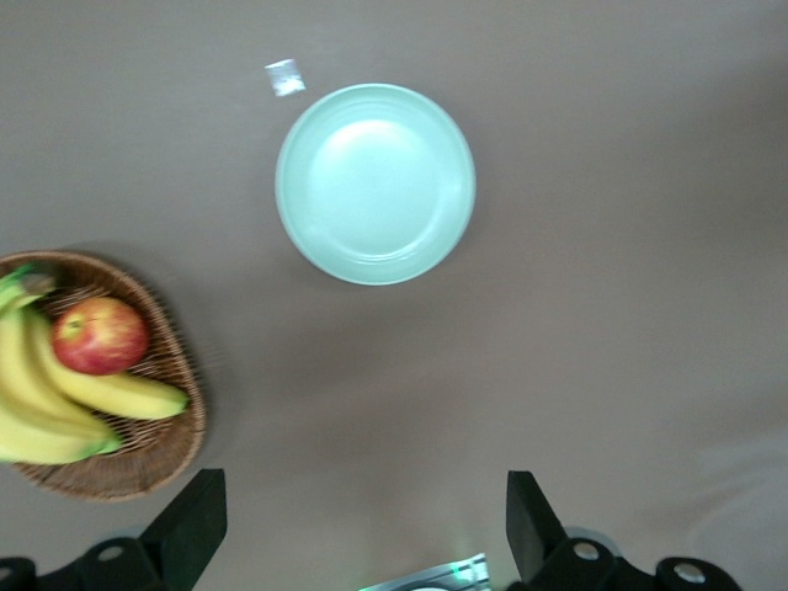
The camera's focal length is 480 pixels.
Operator: Give the horizontal offset in the image from the fingertips to the red-yellow apple. Give it in inches. No need to be exact. Just the number. Use signs: + is right.
Robot: -10
Operator: up/down in my cam frame to face the mint-green plate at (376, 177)
Robot: up
Operator: What advance is still needed to bring the fingertips level with the mint-green plate? Give it in inches. No need to be exact. Just the number.
Robot: 14
Operator: If we only count the gripper's forward direction, how far is the red-yellow apple from the fingertips? Give it in inches. No need to be exact. Just the number.
Robot: 11
